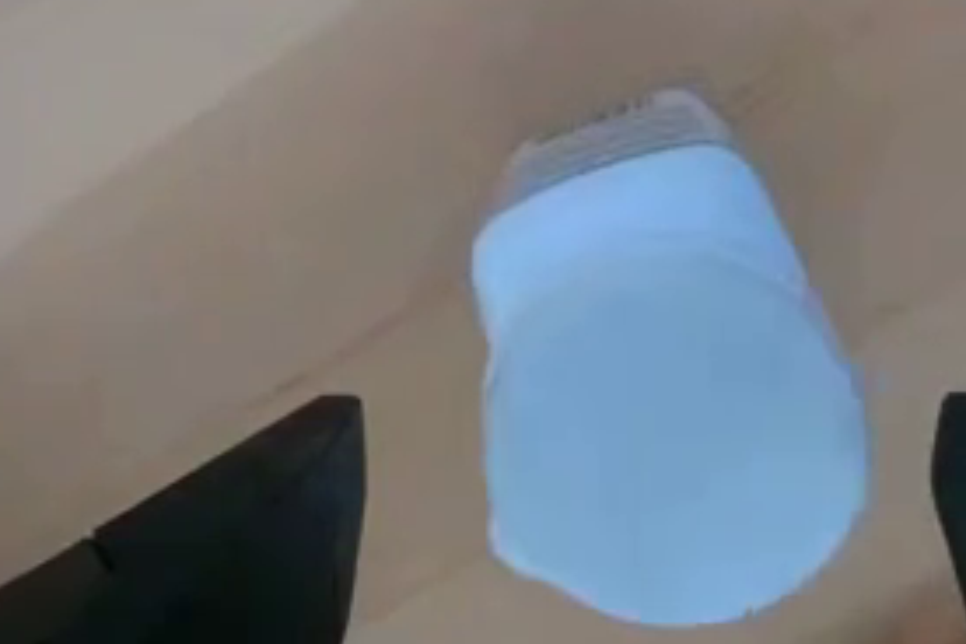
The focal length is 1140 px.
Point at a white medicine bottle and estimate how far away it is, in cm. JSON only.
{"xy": [666, 418], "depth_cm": 11.2}
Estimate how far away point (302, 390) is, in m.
0.207
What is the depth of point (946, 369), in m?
0.198
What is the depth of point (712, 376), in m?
0.111
